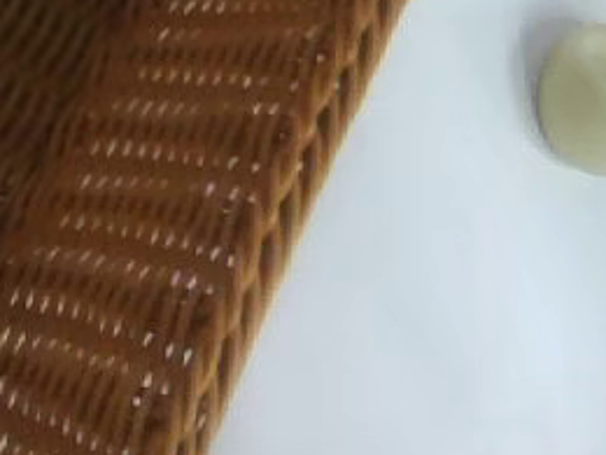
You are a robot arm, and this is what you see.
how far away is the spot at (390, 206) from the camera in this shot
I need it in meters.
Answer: 0.415
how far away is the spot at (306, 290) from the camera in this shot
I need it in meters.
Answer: 0.394
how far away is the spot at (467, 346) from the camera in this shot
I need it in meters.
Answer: 0.440
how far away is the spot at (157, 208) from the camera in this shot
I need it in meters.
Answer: 0.284
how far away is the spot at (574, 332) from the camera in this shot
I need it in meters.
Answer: 0.476
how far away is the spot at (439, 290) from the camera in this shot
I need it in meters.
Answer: 0.431
